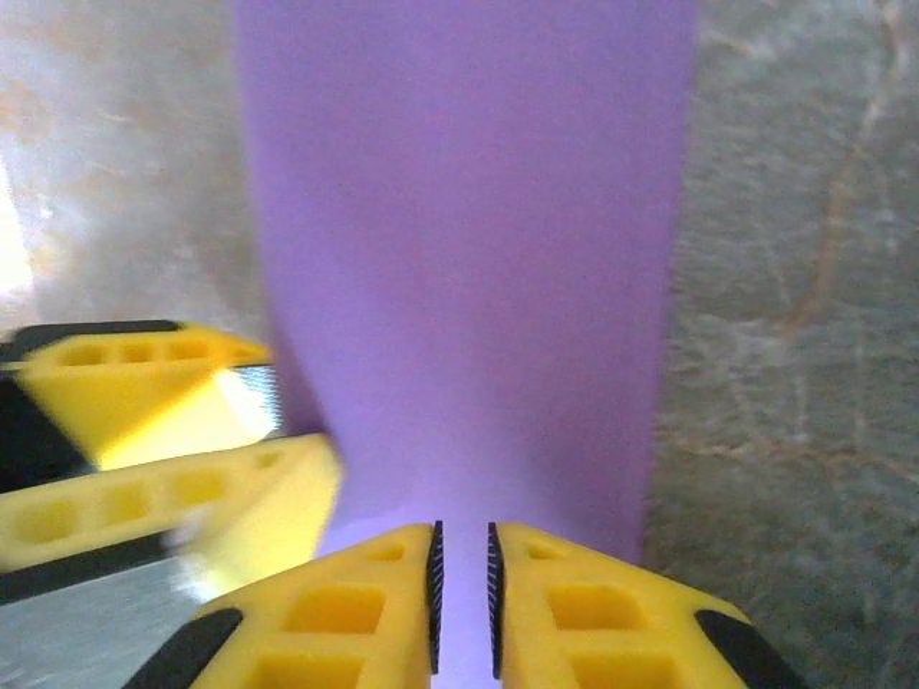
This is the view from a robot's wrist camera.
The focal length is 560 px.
> Relative move from jaws to the paper @ x=460, y=259, in cm? Leave out the unit. Positive means right and down and forward.
0, -4, 3
